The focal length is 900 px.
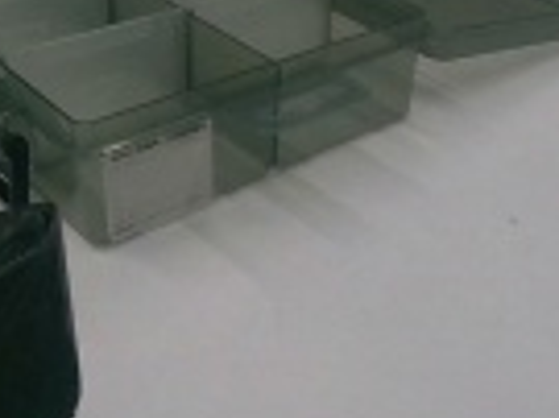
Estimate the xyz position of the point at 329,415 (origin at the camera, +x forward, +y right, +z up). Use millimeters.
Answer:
(213, 12, -48)

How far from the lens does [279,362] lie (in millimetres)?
227

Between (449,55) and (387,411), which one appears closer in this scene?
(387,411)

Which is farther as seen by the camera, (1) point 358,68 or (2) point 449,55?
(2) point 449,55

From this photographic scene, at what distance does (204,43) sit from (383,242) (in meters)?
0.087

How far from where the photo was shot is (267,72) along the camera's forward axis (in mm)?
263

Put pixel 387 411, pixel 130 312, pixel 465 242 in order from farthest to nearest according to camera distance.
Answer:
pixel 465 242 → pixel 130 312 → pixel 387 411

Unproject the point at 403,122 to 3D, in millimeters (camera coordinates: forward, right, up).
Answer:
(323, 45, 31)

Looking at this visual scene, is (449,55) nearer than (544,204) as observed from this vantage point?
No

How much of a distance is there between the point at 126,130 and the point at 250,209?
5.2cm

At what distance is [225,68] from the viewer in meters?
0.290

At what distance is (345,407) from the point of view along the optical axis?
0.703 ft

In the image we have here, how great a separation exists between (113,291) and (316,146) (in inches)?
3.40

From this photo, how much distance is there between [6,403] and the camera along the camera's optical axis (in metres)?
0.077

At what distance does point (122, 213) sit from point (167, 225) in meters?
0.018

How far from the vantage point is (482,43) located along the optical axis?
1.111 ft

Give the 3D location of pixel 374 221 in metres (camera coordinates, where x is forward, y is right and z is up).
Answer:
(0.275, 0.030, -0.004)

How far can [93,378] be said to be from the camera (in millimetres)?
222

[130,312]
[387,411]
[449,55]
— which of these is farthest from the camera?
[449,55]

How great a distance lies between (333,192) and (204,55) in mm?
61

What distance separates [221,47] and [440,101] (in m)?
0.094

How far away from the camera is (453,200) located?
28.4 cm

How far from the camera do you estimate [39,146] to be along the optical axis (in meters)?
0.255
